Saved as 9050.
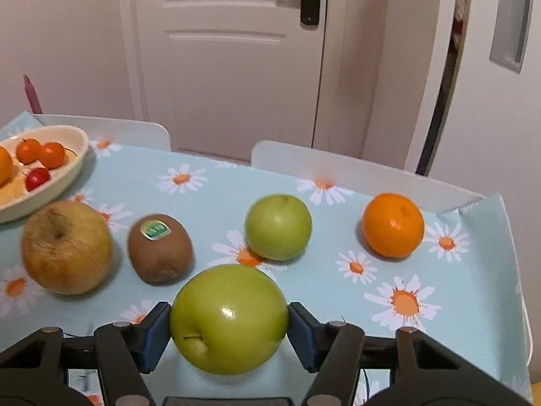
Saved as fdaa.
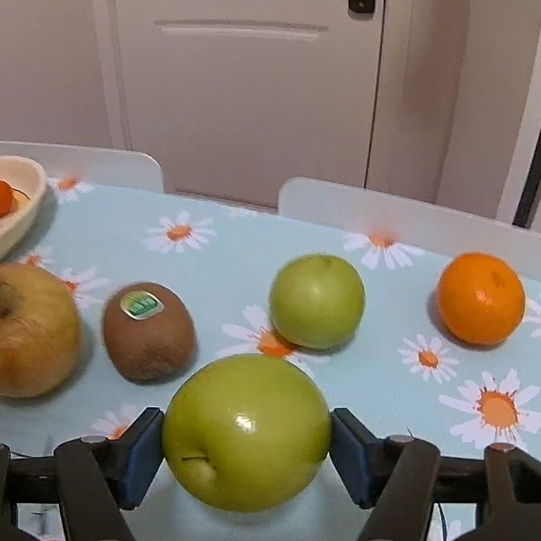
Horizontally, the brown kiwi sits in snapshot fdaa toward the left.
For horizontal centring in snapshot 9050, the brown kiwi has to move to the right.
